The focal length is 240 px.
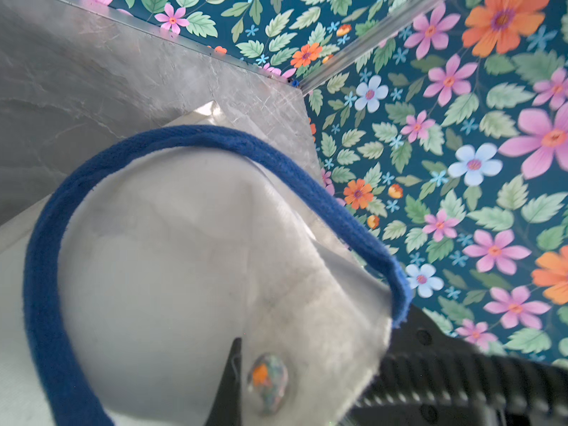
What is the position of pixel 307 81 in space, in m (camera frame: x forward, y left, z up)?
(0.796, -0.071, 0.401)

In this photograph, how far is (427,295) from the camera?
718mm

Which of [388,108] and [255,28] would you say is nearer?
[255,28]

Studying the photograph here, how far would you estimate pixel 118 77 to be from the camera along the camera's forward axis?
343 mm

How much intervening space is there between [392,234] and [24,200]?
0.803 meters

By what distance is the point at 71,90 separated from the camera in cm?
28.9

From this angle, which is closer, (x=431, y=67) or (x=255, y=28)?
(x=255, y=28)

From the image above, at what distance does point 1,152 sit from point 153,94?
0.222m

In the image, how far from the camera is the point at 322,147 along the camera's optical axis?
83.8cm

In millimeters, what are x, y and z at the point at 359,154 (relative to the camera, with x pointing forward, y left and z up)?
(772, -223, 168)

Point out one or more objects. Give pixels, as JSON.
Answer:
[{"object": "thick blue webbing handle", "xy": [44, 258]}]

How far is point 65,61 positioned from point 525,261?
92.7cm

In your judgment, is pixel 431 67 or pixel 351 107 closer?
pixel 431 67

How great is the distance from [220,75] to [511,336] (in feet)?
2.867

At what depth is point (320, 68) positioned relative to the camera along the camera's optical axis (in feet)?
2.502

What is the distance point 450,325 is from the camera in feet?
2.289

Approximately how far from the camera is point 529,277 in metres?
0.597

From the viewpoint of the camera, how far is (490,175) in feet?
1.990
